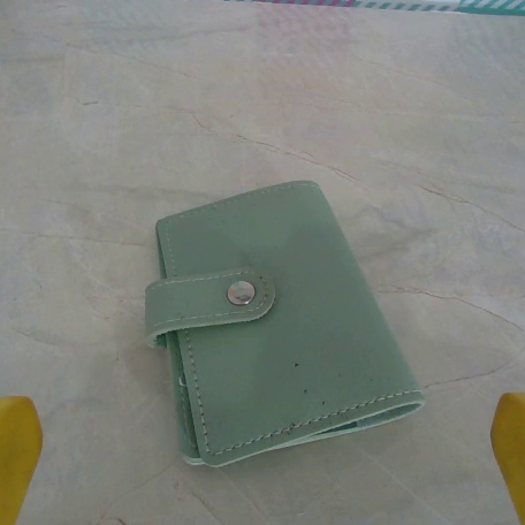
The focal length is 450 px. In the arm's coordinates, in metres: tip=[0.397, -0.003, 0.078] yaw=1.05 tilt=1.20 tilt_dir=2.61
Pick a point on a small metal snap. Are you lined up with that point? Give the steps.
Small metal snap: pixel (240, 294)
Where the gripper would land, going straight down: (259, 498)
Offset right in the image ≈ -0.007 m
Offset up in the image ≈ 0.062 m
Image right, in the arm's axes = (cos(yaw), sin(yaw)) = (cos(1.05), sin(1.05)) = (0.498, 0.867)
Image up, in the arm's axes = (-sin(yaw), cos(yaw)) = (-0.867, 0.498)
Move = offset right × image right + offset up × image up = -0.007 × (0.498, 0.867) + 0.062 × (-0.867, 0.498) = (-0.057, 0.025) m
New position = tip + move = (0.397, -0.003) + (-0.057, 0.025) = (0.340, 0.022) m
Length of the move = √((-0.057)² + 0.025²) = 0.062 m
Lined up (within 0.02 m)? 0.062 ≥ 0.02, so no
